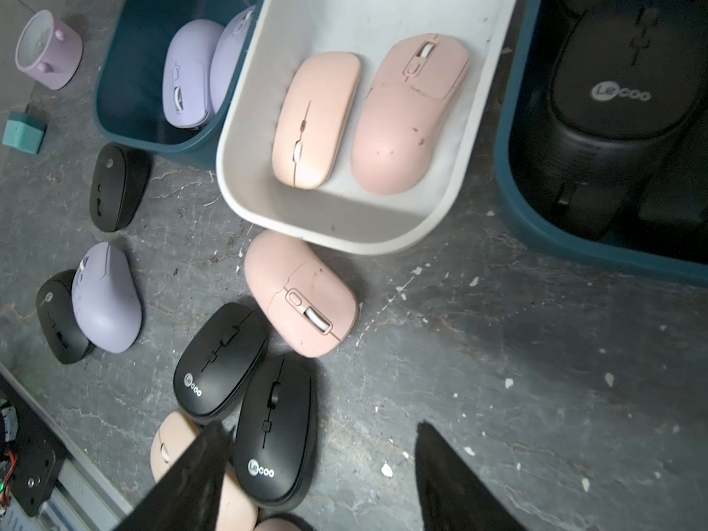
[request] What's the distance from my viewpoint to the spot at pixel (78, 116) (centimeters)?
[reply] About 36 centimeters from the camera.
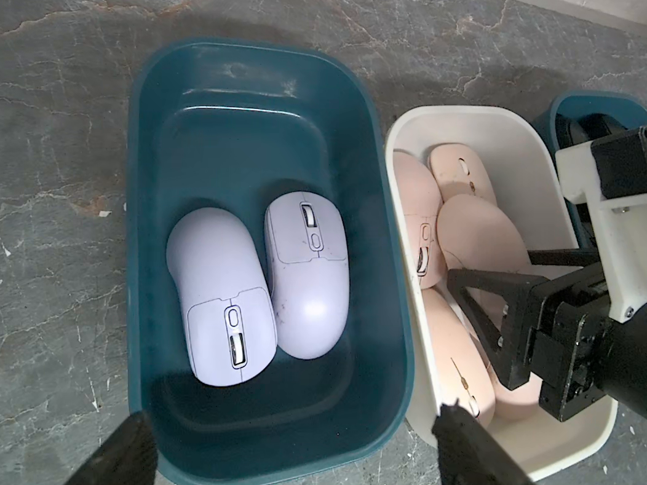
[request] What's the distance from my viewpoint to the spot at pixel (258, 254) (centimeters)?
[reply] About 31 centimeters from the camera.
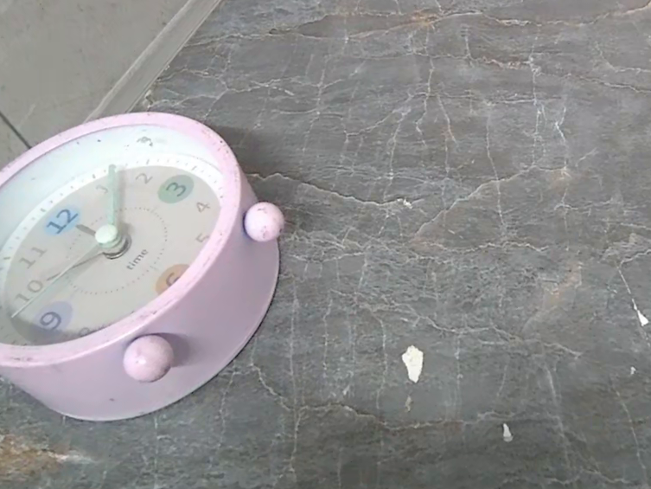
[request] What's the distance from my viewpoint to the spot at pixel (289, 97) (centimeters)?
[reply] About 26 centimeters from the camera.
